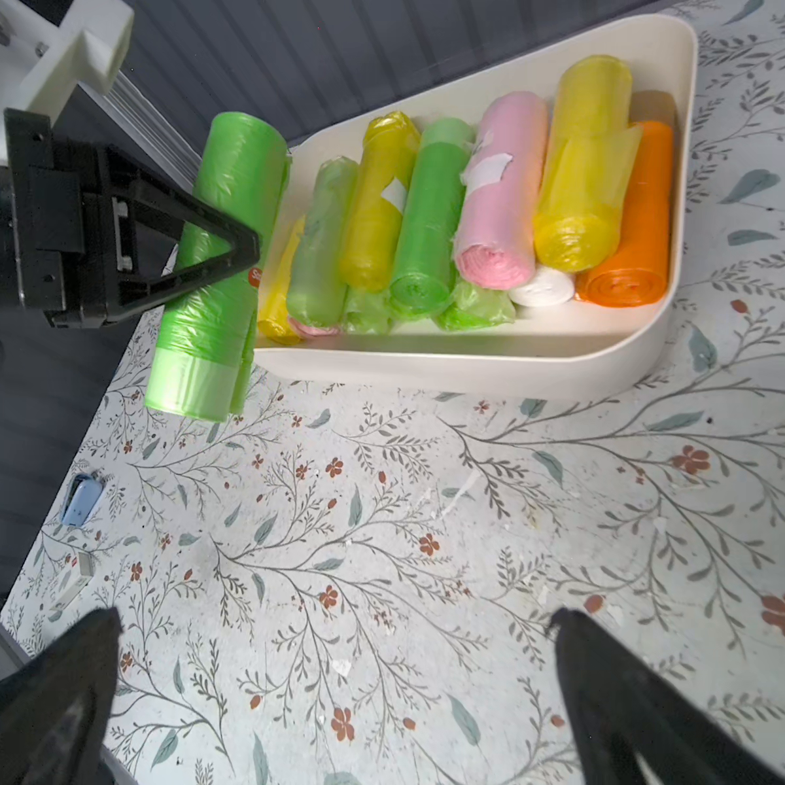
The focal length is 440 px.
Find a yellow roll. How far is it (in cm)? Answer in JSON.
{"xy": [392, 140], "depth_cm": 37.8}
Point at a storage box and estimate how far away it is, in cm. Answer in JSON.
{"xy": [589, 358], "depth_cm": 22.8}
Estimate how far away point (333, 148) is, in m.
0.48
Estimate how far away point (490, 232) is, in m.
0.28
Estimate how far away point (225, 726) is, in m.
0.34
